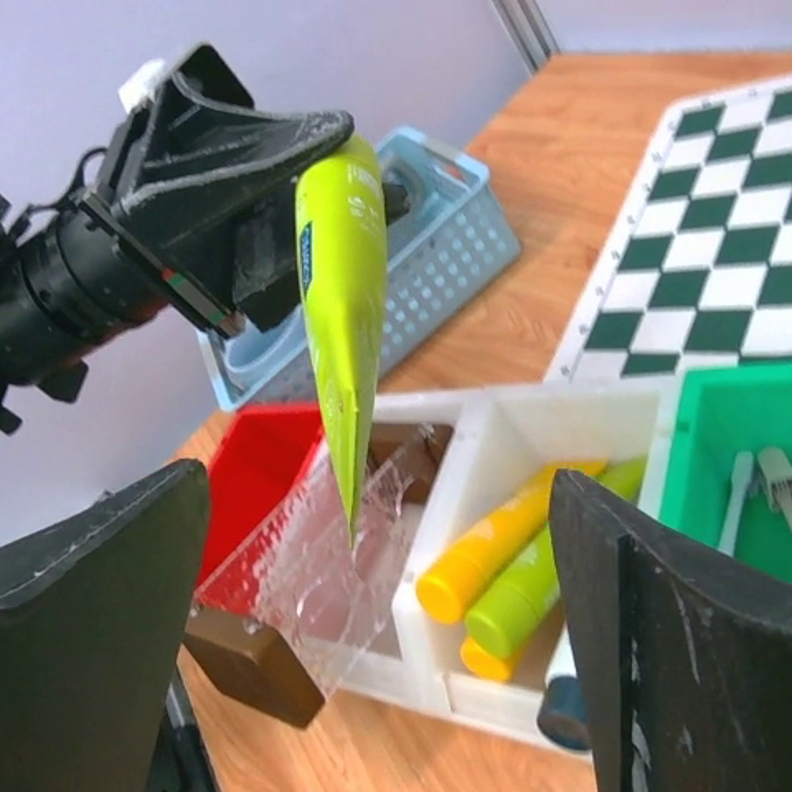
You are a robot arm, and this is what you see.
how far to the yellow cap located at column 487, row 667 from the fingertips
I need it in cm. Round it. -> around 24 centimetres
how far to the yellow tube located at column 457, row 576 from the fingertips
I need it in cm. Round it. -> around 21 centimetres
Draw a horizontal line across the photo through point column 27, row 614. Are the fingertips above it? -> yes
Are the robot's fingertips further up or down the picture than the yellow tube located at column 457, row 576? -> up
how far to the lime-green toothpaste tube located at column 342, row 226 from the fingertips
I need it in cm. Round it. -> around 8 centimetres
